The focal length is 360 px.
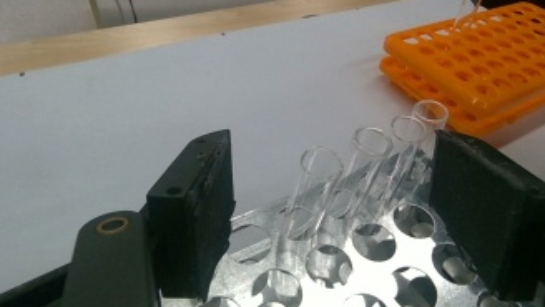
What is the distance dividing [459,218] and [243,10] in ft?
1.57

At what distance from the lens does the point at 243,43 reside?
402 mm

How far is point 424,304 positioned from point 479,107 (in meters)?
0.20

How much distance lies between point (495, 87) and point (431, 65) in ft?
0.18

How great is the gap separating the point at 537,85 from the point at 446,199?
0.27 metres

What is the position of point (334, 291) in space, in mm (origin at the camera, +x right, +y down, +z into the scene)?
(23, 51, 132)

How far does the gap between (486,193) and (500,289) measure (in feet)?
0.07

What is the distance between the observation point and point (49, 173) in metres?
0.26

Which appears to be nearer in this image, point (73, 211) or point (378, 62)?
point (73, 211)

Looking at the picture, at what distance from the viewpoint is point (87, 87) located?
0.33 meters

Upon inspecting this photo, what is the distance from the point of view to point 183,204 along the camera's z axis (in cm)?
7.0

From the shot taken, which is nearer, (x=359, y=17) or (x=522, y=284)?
(x=522, y=284)

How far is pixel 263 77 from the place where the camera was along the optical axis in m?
0.36

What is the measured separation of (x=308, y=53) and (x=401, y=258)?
0.968 feet

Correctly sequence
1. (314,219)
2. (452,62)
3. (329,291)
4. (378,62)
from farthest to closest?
1. (378,62)
2. (452,62)
3. (314,219)
4. (329,291)

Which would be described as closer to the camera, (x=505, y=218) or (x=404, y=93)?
(x=505, y=218)

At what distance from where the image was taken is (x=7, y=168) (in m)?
0.26

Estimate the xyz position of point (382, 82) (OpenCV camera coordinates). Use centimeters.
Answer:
(11.5, -7.4, 36.4)

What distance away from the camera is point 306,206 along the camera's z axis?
0.16m

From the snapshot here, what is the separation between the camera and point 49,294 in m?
0.06

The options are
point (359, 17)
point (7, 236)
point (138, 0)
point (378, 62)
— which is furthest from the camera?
point (138, 0)

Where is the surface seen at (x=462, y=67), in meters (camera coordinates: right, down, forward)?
(0.166, -0.075, 0.302)

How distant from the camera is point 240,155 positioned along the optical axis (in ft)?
0.92
